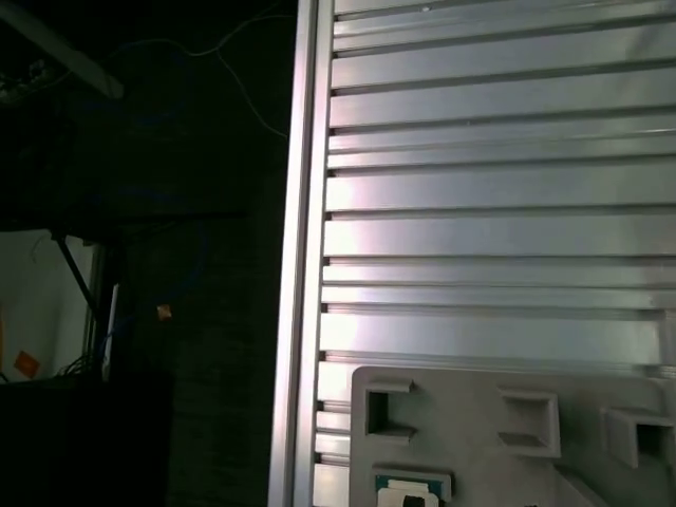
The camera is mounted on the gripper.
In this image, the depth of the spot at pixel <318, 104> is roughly 34.9 cm.
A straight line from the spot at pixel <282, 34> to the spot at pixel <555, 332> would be 134.4 cm long.
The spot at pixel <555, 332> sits 31.7 cm from the camera.
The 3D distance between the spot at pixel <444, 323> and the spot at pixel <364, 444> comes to 11.1 cm.
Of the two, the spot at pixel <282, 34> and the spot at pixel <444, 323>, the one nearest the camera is the spot at pixel <444, 323>.
